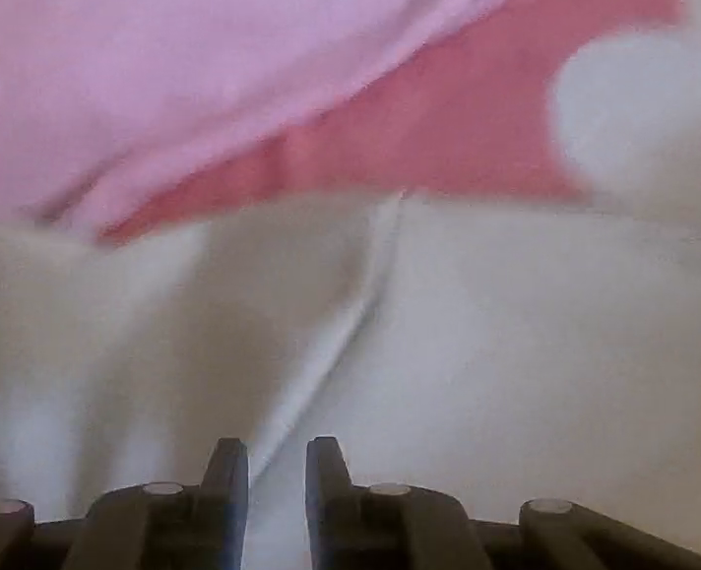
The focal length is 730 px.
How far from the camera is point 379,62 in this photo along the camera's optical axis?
0.916 ft

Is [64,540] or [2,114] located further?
[2,114]

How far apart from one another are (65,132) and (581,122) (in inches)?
7.41

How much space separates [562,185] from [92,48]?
0.178 m

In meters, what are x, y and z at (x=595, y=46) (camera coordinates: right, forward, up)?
(0.097, 0.268, 0.093)

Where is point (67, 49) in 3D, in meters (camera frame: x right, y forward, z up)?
(-0.106, 0.255, 0.090)

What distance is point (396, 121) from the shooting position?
259 mm

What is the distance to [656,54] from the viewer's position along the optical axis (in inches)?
10.29

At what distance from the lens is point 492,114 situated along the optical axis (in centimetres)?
25.4

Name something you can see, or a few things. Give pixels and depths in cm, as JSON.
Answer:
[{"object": "pink flowered sheet", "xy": [385, 119], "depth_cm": 26.0}]

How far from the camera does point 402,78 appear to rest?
0.893 ft

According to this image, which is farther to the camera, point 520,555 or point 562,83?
point 562,83

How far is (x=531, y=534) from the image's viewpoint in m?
0.083

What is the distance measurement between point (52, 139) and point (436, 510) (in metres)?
0.222

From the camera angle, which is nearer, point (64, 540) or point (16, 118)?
point (64, 540)

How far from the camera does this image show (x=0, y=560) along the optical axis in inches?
2.76

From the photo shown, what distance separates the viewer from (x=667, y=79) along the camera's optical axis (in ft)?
0.830

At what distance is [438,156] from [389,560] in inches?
6.92
